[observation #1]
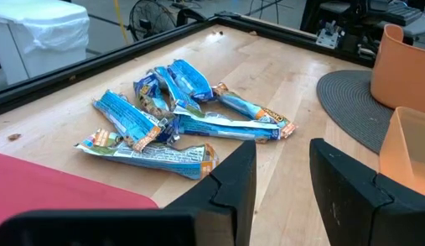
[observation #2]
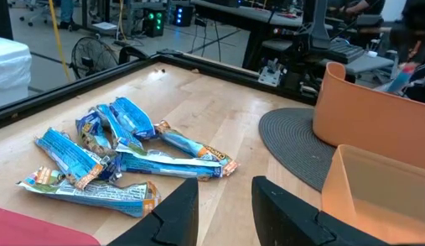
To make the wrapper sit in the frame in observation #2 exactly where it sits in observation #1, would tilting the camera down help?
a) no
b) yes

b)

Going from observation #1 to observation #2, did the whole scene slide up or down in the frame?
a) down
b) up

a)

